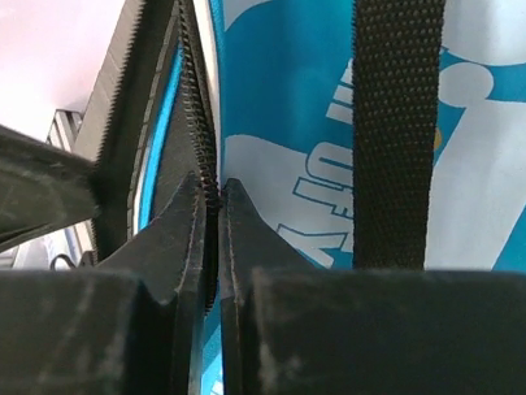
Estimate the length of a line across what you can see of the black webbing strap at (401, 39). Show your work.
True span ≈ 2.3 cm
Endpoints: (355, 39), (439, 40)
Span in pixels = √((439 − 355)² + (40 − 39)²) = 84 px
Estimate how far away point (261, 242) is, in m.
0.092
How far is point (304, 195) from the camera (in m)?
0.156
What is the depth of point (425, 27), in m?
0.135
